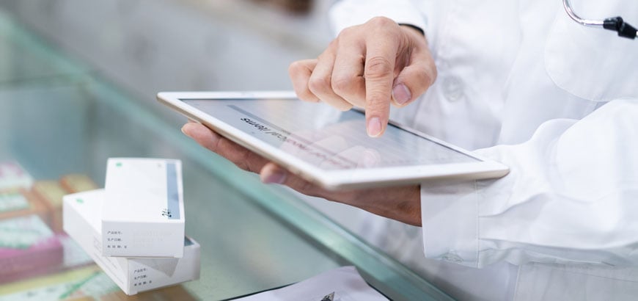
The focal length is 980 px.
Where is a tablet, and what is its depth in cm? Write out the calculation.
Position in the image: (327, 142)
Edge pixels: (160, 100), (503, 174)
Size in the image = sqrt((503 - 160)^2 + (174 - 100)^2) = 351 px
Actual size ≈ 25.6 cm
Distance = focal length * actual size / size in the image = 980 * 25.6 / 351 = 71.5 cm
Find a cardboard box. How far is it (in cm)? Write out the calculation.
Position in the image: (122, 266)
Edge pixels: (64, 213), (194, 279)
Size in the image = sqrt((194 - 64)^2 + (279 - 213)^2) = 146 px
Actual size ≈ 11.4 cm
Distance = focal length * actual size / size in the image = 980 * 11.4 / 146 = 76.5 cm
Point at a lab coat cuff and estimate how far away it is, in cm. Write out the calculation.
Position in the image: (450, 222)
Edge pixels: (444, 182), (456, 263)
Size in the image = sqrt((456 - 444)^2 + (263 - 182)^2) = 82 px
Actual size ≈ 5.9 cm
Distance = focal length * actual size / size in the image = 980 * 5.9 / 82 = 70.5 cm
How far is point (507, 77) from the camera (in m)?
0.827
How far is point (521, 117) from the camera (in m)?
0.803
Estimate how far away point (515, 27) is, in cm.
83.5
